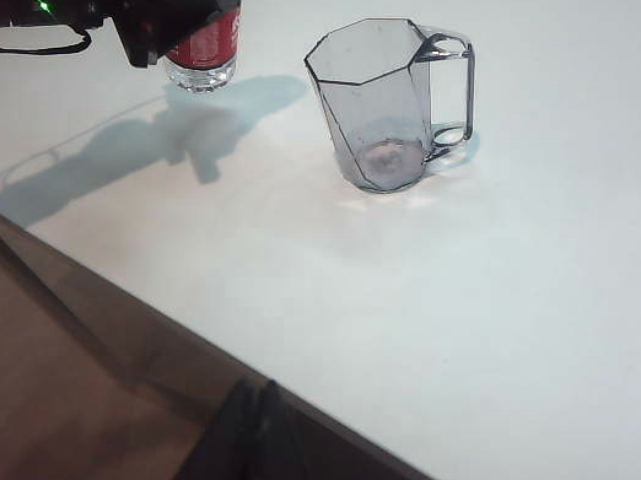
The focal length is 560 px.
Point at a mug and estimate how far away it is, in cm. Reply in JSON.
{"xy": [367, 66], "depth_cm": 40.0}
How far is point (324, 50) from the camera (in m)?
0.384
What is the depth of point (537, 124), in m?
0.419
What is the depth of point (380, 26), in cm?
38.5
